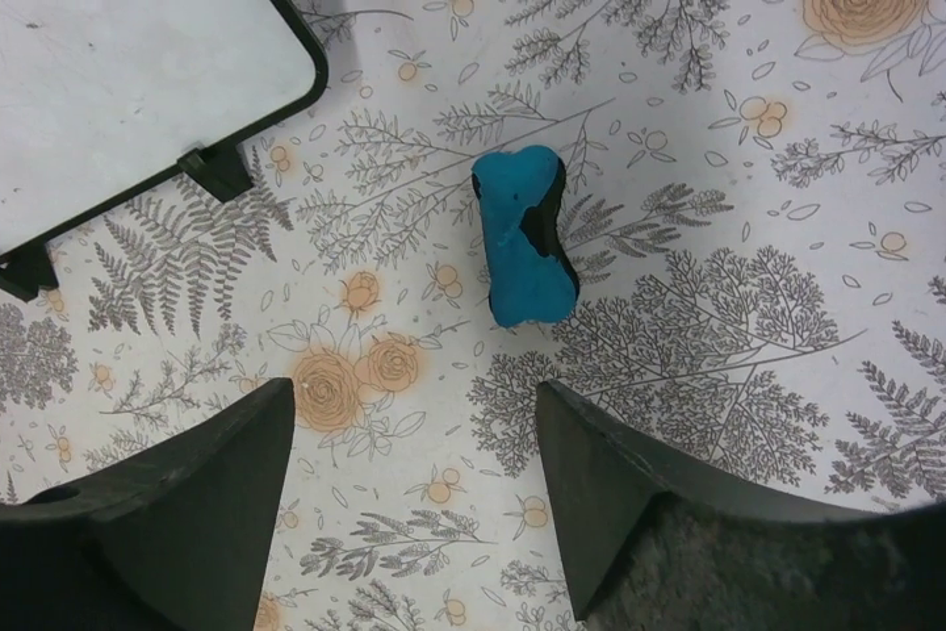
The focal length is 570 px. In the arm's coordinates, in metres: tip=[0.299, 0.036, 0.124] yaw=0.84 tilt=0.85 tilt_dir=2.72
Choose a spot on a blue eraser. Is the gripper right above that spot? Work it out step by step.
Blue eraser: pixel (517, 178)
Going straight down, the gripper lands at: (503, 339)
Offset right in the picture ~ 0.009 m
Offset up in the picture ~ 0.069 m
Picture right, in the arm's axes = (cos(yaw), sin(yaw)) = (cos(0.84), sin(0.84)) = (0.667, 0.745)
Picture up, in the arm's axes = (-sin(yaw), cos(yaw)) = (-0.745, 0.667)
Move = offset right * picture right + offset up * picture up = 0.009 * (0.667, 0.745) + 0.069 * (-0.745, 0.667) = (-0.045, 0.053) m
Target = tip + move = (0.299, 0.036) + (-0.045, 0.053) = (0.254, 0.089) m
Distance to move = sqrt((-0.045)**2 + 0.053**2) = 0.070 m
Lined up (within 0.02 m)? 0.070 >= 0.02, so no
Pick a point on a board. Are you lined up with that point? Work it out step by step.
Board: pixel (33, 101)
Going straight down, the gripper lands at: (503, 339)
Offset right in the picture ~ -0.193 m
Offset up in the picture ~ 0.106 m
Picture right, in the arm's axes = (cos(yaw), sin(yaw)) = (cos(0.84), sin(0.84)) = (0.667, 0.745)
Picture up, in the arm's axes = (-sin(yaw), cos(yaw)) = (-0.745, 0.667)
Move = offset right * picture right + offset up * picture up = -0.193 * (0.667, 0.745) + 0.106 * (-0.745, 0.667) = (-0.208, -0.073) m
Target = tip + move = (0.299, 0.036) + (-0.208, -0.073) = (0.091, -0.037) m
Distance to move = sqrt((-0.208)**2 + (-0.073)**2) = 0.220 m
Lined up (within 0.02 m)? 0.220 >= 0.02, so no
